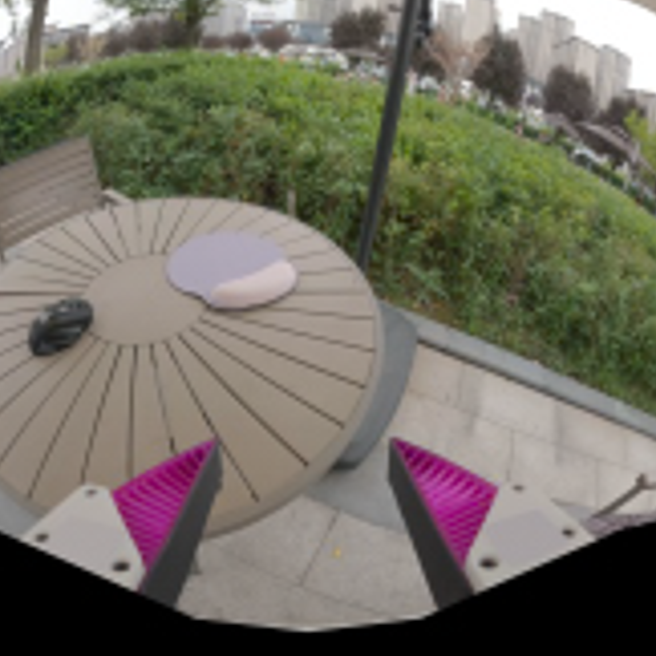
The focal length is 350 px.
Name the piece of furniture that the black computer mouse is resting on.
The round slatted table
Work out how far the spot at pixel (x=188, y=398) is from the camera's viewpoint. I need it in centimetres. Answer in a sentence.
The spot at pixel (x=188, y=398) has a depth from the camera of 42.6 centimeters.
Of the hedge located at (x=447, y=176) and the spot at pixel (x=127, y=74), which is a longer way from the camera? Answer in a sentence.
Comparing the hedge located at (x=447, y=176) with the spot at pixel (x=127, y=74), the object at greater depth is the spot at pixel (x=127, y=74).
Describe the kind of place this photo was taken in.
Outdoors, a paved area beside greenery
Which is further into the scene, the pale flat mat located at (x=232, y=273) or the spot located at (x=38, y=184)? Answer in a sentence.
Between the spot located at (x=38, y=184) and the pale flat mat located at (x=232, y=273), the one that lies farther from the camera is the spot located at (x=38, y=184).
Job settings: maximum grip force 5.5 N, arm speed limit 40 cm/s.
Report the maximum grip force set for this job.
The maximum grip force is 5.5 N.
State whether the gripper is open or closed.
The gripper is open.
